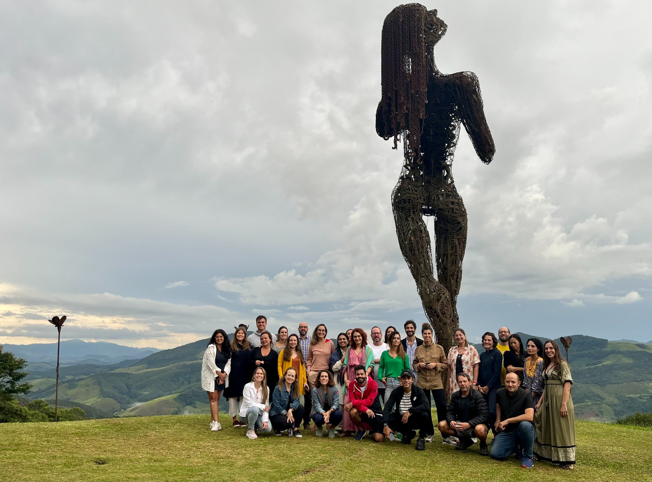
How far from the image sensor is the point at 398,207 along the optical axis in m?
12.7

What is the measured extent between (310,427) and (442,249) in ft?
21.7

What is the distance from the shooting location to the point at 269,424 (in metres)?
7.29

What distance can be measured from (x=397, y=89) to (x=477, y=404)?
841cm

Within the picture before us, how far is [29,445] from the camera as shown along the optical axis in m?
6.33

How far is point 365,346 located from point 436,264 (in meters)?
6.23

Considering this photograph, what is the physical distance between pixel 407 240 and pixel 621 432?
5.91 m

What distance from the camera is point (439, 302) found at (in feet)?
39.6

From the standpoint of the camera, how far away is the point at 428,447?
6.90 meters

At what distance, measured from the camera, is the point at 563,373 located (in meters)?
6.39

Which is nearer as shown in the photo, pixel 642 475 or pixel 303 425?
pixel 642 475

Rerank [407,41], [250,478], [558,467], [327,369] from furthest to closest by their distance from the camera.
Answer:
[407,41], [327,369], [558,467], [250,478]

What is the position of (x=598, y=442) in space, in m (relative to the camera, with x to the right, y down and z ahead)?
(4.51, 3.33, 8.24)

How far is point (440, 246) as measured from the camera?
43.6ft

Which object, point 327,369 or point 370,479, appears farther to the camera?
point 327,369

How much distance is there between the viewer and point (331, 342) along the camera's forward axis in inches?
316

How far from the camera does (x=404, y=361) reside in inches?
294

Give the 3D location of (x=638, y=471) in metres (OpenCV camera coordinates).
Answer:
(3.92, 2.89, 6.25)

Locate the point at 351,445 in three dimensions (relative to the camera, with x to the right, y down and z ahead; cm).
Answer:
(36, 282, 688)

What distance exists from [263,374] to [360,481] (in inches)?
101

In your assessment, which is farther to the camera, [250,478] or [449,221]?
[449,221]

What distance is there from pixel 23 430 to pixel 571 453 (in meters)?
7.59

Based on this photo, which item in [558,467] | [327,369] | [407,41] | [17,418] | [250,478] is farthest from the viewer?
[17,418]
